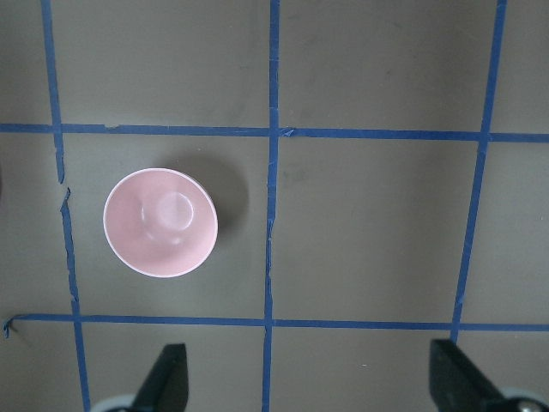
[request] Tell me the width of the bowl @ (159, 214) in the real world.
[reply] about 11.7 cm
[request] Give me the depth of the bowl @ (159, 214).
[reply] about 46.3 cm
